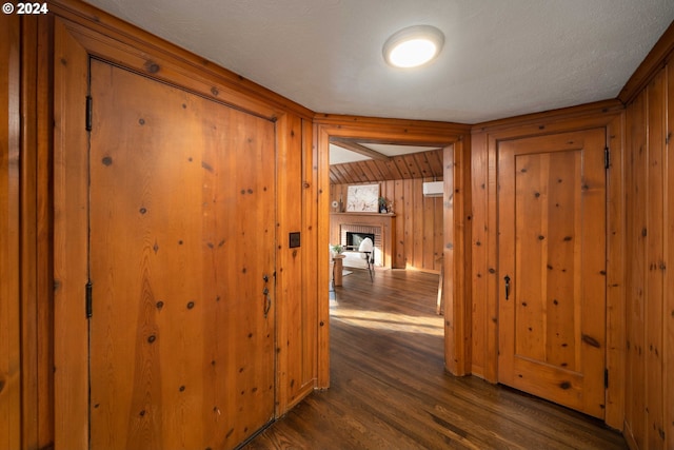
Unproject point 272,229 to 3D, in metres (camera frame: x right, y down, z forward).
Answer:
(-0.43, 0.03, 1.75)

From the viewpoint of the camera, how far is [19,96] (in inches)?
33.3

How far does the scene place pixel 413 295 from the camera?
4.47m

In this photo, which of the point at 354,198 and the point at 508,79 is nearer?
the point at 508,79

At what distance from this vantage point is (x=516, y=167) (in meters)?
2.07

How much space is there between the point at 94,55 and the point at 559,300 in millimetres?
3005

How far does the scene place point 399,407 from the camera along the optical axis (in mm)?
1918

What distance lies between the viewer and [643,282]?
56.0 inches

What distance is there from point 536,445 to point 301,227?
2036 mm

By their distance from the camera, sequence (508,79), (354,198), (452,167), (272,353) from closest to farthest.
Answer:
1. (508,79)
2. (272,353)
3. (452,167)
4. (354,198)

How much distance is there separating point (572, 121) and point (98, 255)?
9.37ft

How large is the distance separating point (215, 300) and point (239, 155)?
0.84 metres

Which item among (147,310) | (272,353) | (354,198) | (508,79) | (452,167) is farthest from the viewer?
(354,198)

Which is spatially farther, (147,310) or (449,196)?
(449,196)

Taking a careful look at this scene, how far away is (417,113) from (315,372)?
220 cm

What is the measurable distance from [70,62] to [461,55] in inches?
63.2

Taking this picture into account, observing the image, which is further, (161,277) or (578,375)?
(578,375)

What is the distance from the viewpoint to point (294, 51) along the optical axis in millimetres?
1236

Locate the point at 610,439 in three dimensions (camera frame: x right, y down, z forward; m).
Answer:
(1.72, 1.35, 1.64)

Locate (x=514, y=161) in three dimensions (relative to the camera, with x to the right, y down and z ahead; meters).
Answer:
(1.41, -0.50, 2.07)

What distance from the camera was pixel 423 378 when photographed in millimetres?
2252

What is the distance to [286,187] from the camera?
5.98ft

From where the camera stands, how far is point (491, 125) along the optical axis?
2141mm
